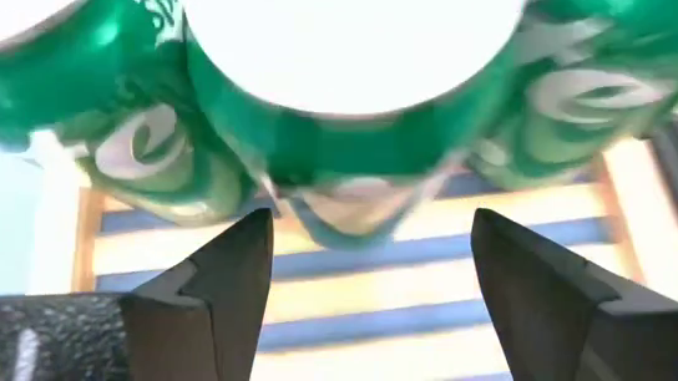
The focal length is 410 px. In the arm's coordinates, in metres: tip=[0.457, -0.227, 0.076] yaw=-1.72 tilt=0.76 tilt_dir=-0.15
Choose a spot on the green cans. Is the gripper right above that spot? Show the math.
Green cans: pixel (359, 70)
Going straight down, the gripper lands at: (363, 262)
Error right in the image ≈ -0.007 m
Error up in the image ≈ 0.010 m
Image right, in the arm's axes = (cos(yaw), sin(yaw)) = (cos(-1.72), sin(-1.72)) = (-0.149, -0.989)
Image up, in the arm's axes = (-sin(yaw), cos(yaw)) = (0.989, -0.149)
Move = error right × image right + error up × image up = -0.007 × (-0.149, -0.989) + 0.010 × (0.989, -0.149) = (0.011, 0.005) m
Goal = tip + move = (0.457, -0.227) + (0.011, 0.005) = (0.468, -0.222) m
Distance to move = √(0.011² + 0.005²) = 0.012 m
Lined up (within 0.02 m)? 0.012 < 0.02, so yes
